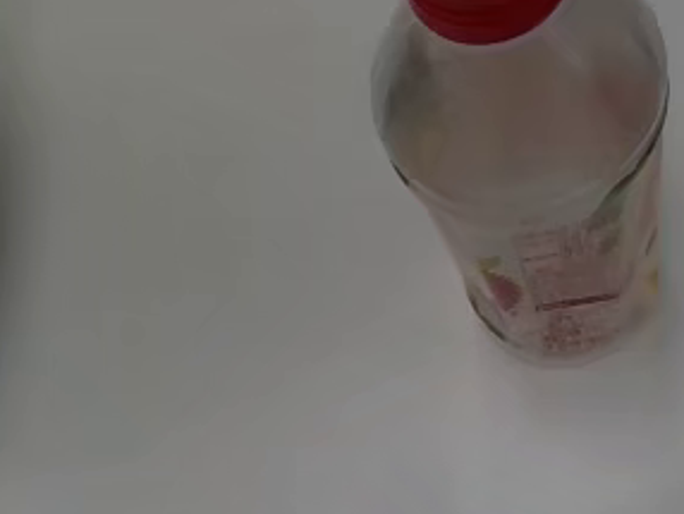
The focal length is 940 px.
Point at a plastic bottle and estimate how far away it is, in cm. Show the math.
Location: (534, 111)
Endpoints: (374, 93), (666, 93)
Apparent span = 666 − 374 = 292 px
Real span ≈ 6.4 cm
Distance = focal length × real span ÷ apparent span = 940 × 6.4 ÷ 292 = 20.6 cm
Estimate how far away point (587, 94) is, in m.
0.190
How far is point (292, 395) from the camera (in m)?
0.363
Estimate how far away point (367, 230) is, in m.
0.378
